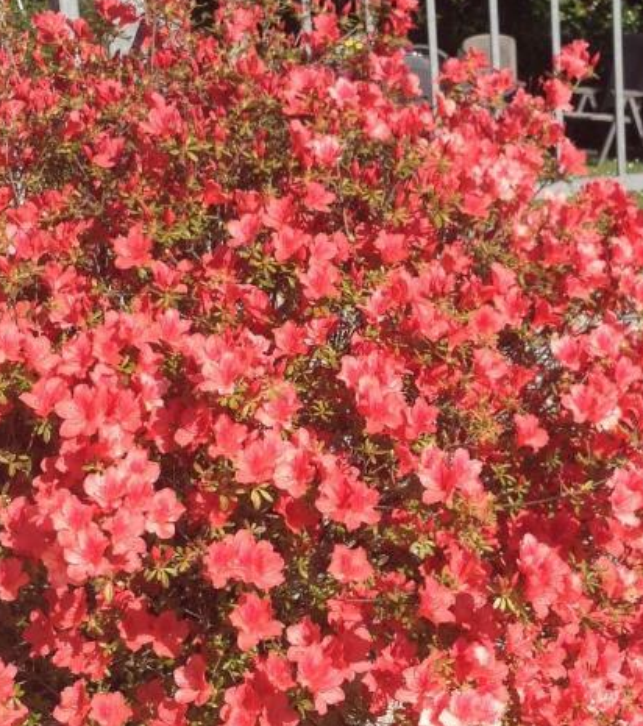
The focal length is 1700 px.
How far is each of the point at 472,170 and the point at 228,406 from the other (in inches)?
24.0

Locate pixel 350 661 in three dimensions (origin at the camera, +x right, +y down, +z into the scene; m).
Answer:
(0.04, 0.40, 2.29)

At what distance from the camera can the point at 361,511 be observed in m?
2.23

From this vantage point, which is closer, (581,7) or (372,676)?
(372,676)

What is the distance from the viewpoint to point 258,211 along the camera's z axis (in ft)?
8.37

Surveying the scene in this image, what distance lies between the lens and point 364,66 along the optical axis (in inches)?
119

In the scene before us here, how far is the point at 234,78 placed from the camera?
281cm

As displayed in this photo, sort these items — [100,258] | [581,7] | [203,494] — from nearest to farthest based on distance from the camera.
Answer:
[203,494], [100,258], [581,7]

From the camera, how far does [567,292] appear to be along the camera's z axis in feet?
8.60

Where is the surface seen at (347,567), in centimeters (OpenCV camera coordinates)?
(3, 27, 223)

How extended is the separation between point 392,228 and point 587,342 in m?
0.35

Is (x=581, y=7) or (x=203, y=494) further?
(x=581, y=7)

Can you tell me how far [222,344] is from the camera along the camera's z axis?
2.31 m

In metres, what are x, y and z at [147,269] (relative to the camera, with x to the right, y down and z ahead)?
(-0.26, -0.14, 2.56)

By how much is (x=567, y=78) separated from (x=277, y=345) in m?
1.02

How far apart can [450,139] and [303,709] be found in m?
0.95

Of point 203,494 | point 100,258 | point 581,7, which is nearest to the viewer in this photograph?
point 203,494

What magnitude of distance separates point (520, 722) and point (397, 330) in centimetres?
58

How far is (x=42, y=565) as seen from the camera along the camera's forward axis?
2422 mm

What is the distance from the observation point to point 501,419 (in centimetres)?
251

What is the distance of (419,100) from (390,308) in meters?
0.73

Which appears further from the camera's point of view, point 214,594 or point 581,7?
point 581,7

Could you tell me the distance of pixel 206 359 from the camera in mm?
2278
